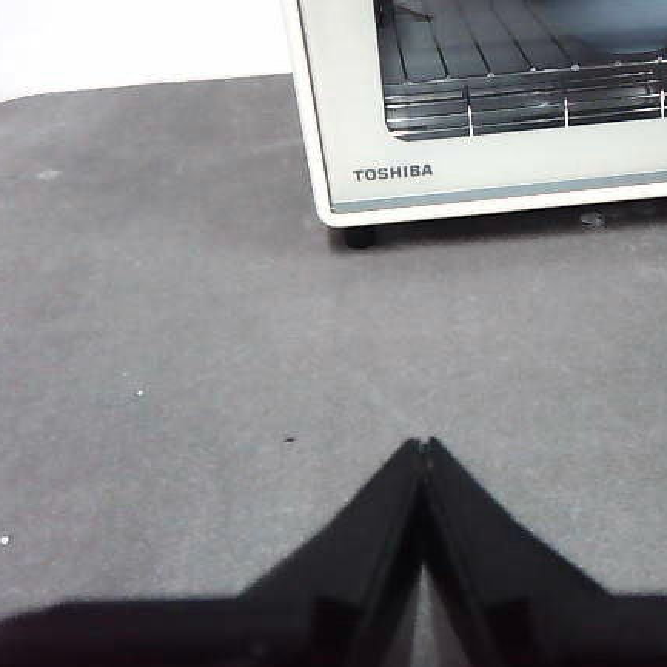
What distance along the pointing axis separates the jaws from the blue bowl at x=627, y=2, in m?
About 0.255 m.
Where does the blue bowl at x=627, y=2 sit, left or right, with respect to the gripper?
From what I can see, right.
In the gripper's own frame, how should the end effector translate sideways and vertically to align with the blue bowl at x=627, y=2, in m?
It's 0.095 m right and 0.095 m up.
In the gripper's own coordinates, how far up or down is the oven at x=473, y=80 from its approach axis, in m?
The gripper should go 0.061 m up.
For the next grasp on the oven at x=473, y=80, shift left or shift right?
Looks like right.
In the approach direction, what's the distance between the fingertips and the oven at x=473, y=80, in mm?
The oven at x=473, y=80 is 257 mm ahead.
